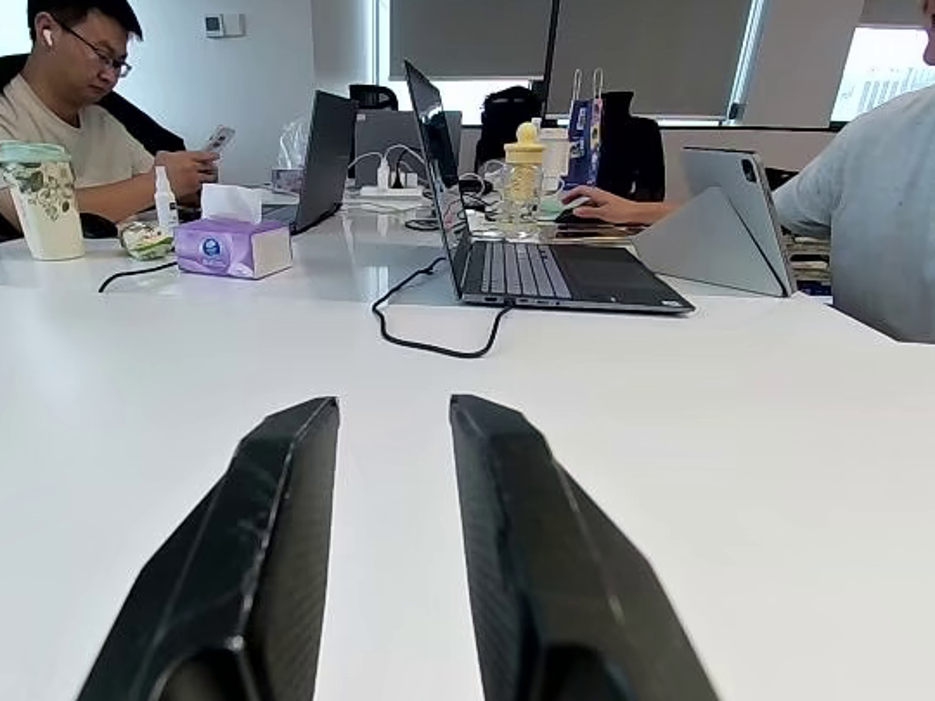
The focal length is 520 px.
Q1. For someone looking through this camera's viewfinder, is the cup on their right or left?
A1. Left

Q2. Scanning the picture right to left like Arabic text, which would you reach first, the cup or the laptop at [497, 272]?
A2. The laptop

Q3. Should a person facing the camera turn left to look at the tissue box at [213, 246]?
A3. No

